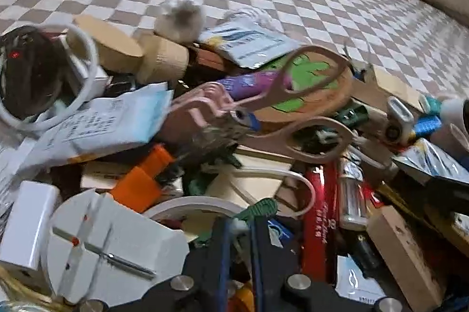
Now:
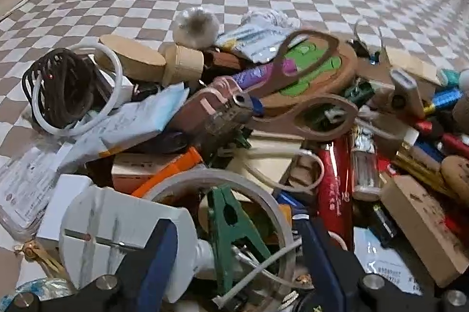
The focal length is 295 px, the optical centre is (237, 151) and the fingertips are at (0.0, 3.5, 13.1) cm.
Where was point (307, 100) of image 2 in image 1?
[304, 120]
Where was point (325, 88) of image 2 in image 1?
[322, 109]
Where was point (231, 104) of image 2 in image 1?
[228, 119]
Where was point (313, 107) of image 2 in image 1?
[307, 127]
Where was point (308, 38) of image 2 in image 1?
[314, 55]
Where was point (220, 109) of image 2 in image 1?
[213, 122]
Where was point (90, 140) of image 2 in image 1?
[57, 140]
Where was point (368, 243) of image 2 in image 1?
[350, 272]
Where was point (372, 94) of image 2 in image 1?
[366, 120]
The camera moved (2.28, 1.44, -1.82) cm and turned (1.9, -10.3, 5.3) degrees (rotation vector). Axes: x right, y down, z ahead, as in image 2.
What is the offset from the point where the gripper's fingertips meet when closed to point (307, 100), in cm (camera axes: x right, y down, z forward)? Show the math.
Same point in image 1: (304, 120)
Lens distortion: small
Corrected for the turn = (304, 120) rotated by (-1.9, 10.3, -5.3) degrees = (359, 119)
Shift in x = 359 − 307 = 52 px
Pixels from centre = 359 − 237 = 122 px
Depth = (focal length × move right − pixels from centre × move ahead) ÷ shift = (295 × 2.28 − 122 × (-1.82)) ÷ 52 = (672.6 − (-222.04)) ÷ 52 = 894.64 ÷ 52 = 17.2 cm
Right of the camera ≈ 4.2 cm
Down from the camera ≈ -3.1 cm
From the fingertips = (right, down, depth) − fingertips = (4.2, -3.1, 17.2) − (0.0, 3.5, 13.1) = (4.2, -6.6, 4.1) cm
Between the fingers? no
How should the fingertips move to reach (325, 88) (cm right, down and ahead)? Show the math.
Same point in image 1: (322, 109)
Lens distortion: small
Corrected for the turn = (322, 109) rotated by (-1.9, 10.3, -5.3) degrees = (378, 106)
Shift in x = 378 − 325 = 53 px
Pixels from centre = 378 − 237 = 141 px
Depth = (focal length × move right − pixels from centre × move ahead) ÷ shift = (295 × 2.28 − 141 × (-1.82)) ÷ 53 = (672.6 − (-256.62)) ÷ 53 = 929.22 ÷ 53 = 17.5 cm
Right of the camera ≈ 5.5 cm
Down from the camera ≈ -3.9 cm
From the fingertips = (right, down, depth) − fingertips = (5.5, -3.9, 17.5) − (0.0, 3.5, 13.1) = (5.5, -7.4, 4.4) cm
Between the fingers? no
